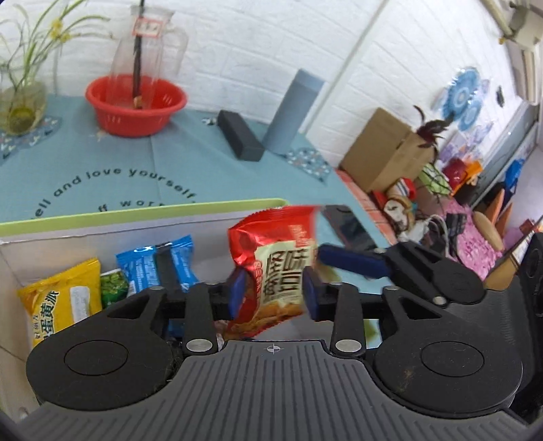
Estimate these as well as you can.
depth of point <360, 48>
(in mm) 543 mm
Kindly provide the distance between point <123, 261> and point <465, 238>. (in mm) 1492 mm
Need the farther of point <91, 95> and point <465, 238> from the camera. point <465, 238>
What depth would a depth sensor at the camera report for point <259, 137>, in mm? 556 mm
How far does point <245, 256> lie from the point of view of this shot, in mm? 139 mm
How far is point <245, 256> from point <259, 137>, in mm? 460 mm
Give the depth of point <123, 261> relative to the camera. (in mm) 188 mm
